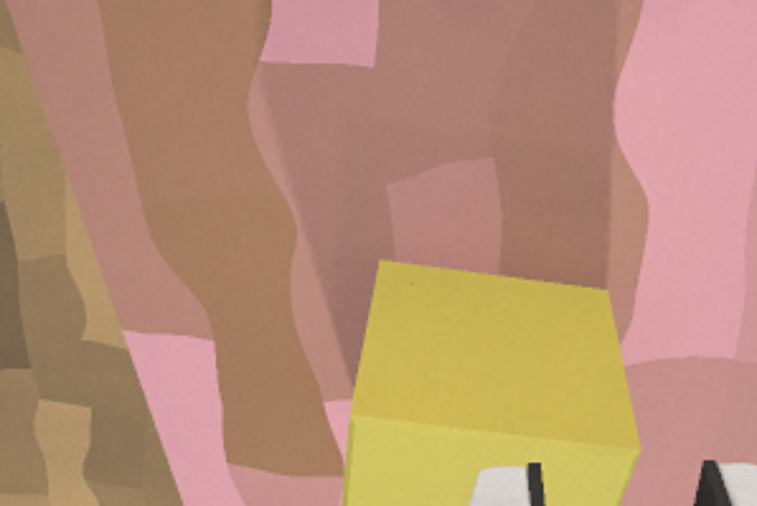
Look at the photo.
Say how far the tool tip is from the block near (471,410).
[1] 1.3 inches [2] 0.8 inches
1
